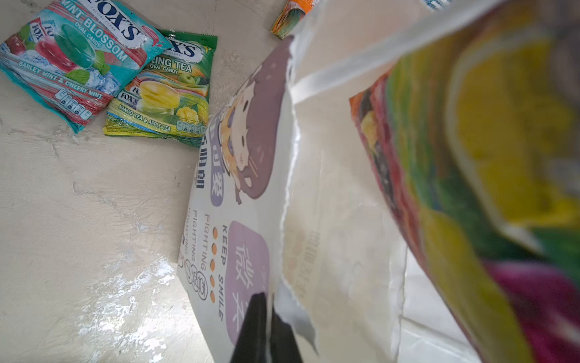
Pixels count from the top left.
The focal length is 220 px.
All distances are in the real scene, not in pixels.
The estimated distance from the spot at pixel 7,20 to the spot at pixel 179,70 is 20.7 cm.
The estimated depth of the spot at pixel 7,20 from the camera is 23.5 cm.
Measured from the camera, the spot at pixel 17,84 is 22.5 cm away.
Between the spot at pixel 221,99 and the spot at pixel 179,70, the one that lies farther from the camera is the spot at pixel 221,99.
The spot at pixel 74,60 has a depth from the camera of 24.2 cm.
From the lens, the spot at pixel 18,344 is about 21.7 cm away.
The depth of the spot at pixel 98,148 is 26.9 cm.
